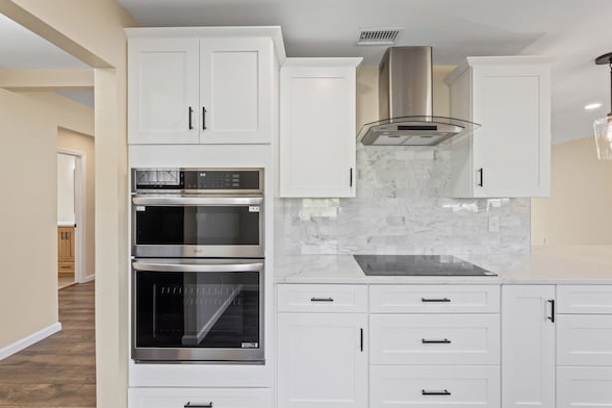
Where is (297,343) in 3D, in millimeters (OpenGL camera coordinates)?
(-49, -820, -1998)

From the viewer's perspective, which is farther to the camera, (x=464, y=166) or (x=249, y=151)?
(x=464, y=166)

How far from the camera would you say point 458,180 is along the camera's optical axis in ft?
8.13

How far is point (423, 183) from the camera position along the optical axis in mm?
2672

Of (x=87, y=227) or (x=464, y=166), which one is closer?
(x=464, y=166)

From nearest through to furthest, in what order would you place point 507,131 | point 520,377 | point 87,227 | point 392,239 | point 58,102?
point 520,377, point 507,131, point 392,239, point 58,102, point 87,227

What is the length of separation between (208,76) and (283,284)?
127 centimetres

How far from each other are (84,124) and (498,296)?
4585 mm

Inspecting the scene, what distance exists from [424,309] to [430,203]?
1.00 m

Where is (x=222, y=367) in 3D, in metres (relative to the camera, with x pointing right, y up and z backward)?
(-0.47, -0.93, -1.95)

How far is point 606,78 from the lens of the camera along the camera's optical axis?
9.71 feet

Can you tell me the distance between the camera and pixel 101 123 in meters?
1.89

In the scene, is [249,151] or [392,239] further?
[392,239]

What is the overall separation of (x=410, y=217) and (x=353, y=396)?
4.44 feet

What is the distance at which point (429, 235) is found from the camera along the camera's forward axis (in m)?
2.68

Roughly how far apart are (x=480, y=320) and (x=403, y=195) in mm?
1076

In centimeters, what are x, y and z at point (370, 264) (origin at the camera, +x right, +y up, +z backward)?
(44, -42, -232)

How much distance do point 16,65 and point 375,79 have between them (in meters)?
2.90

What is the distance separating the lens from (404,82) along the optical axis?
87.6 inches

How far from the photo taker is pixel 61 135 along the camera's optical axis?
15.1ft

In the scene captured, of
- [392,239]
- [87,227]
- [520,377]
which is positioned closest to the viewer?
[520,377]

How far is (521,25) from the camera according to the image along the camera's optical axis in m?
2.09

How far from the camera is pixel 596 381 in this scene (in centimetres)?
190
